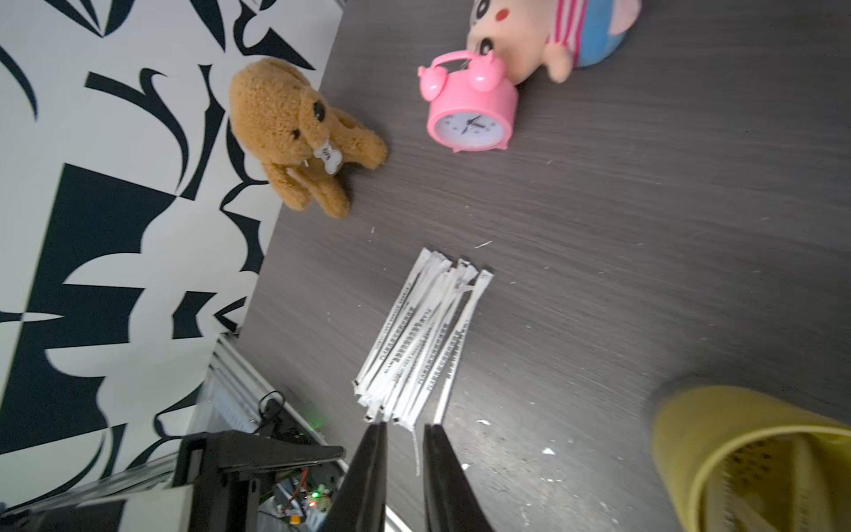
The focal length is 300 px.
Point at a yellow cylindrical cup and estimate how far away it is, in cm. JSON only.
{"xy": [710, 420], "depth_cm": 21.0}
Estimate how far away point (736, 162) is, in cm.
28.9
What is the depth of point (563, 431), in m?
0.335
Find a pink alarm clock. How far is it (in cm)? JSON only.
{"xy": [471, 96], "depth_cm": 31.7}
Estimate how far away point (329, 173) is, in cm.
44.7
